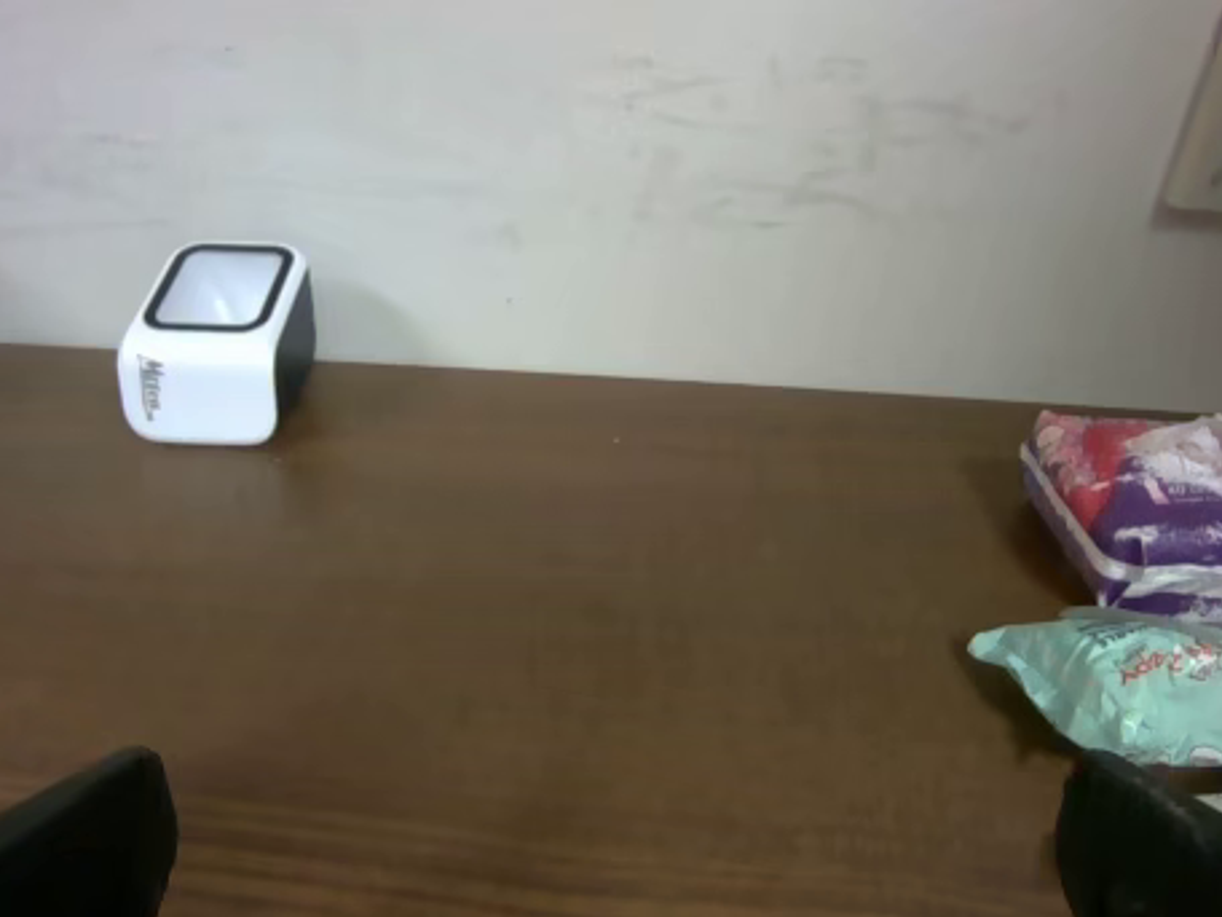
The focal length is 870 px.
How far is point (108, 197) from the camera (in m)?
0.588
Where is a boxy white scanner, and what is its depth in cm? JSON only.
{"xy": [215, 357], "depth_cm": 49.5}
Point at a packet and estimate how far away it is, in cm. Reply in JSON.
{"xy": [1167, 693], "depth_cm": 31.2}
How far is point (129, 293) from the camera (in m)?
0.620
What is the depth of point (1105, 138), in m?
0.550
